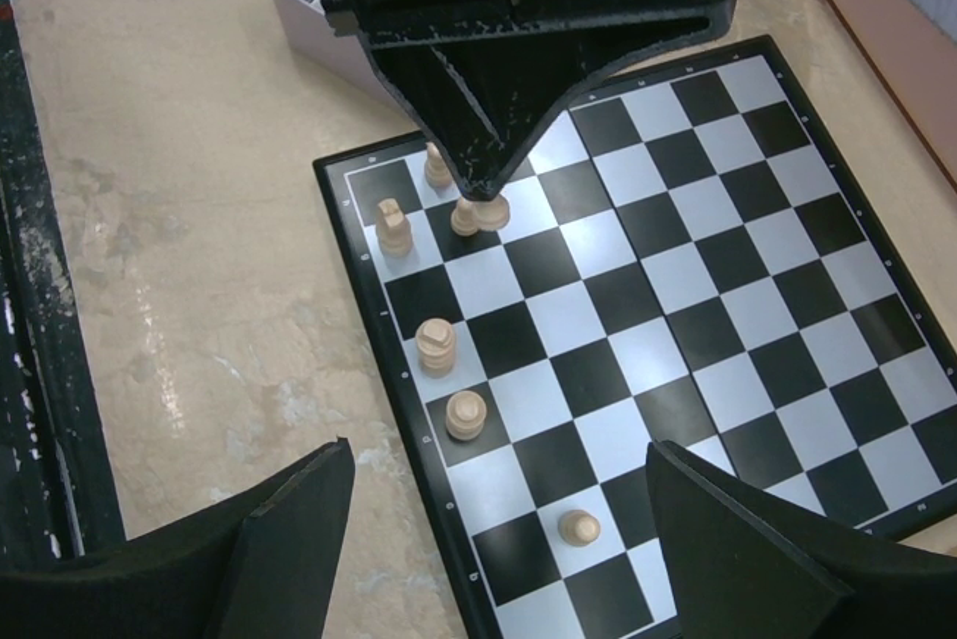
**Question:** If the board @ (687, 307) were slid sideways to the farther side edge of the photo, which edge would it reach, left or right?
**Answer:** left

**Question:** Measuring sideways from the board @ (687, 307), which edge of the frame, right or left, could a ruler reach in the shortest distance?
**Answer:** right

